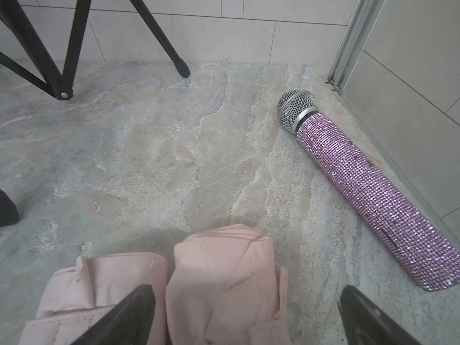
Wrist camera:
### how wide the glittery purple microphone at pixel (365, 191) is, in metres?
0.040

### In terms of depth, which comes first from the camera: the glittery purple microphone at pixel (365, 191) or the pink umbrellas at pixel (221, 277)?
pink umbrellas

